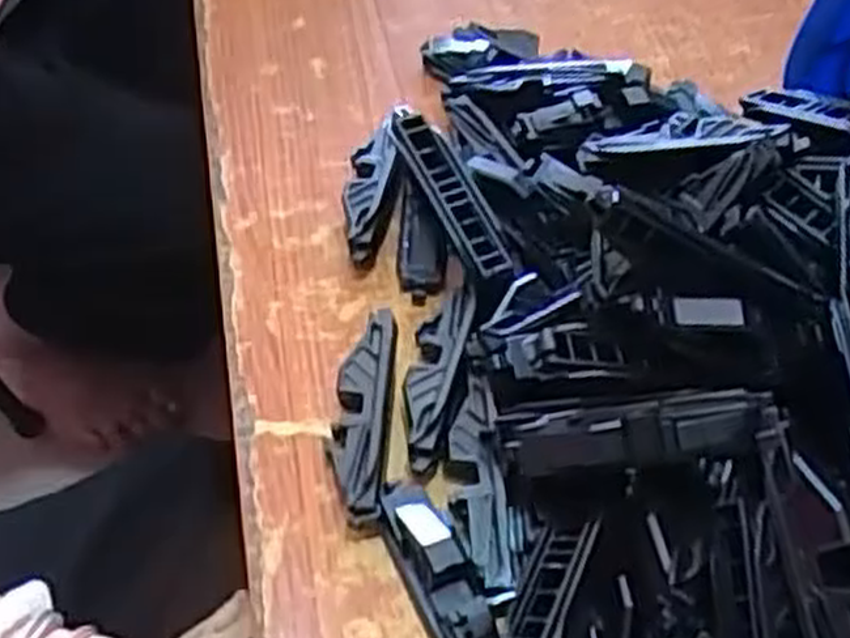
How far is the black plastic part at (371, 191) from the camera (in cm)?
42.5
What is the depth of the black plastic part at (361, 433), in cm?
36.0
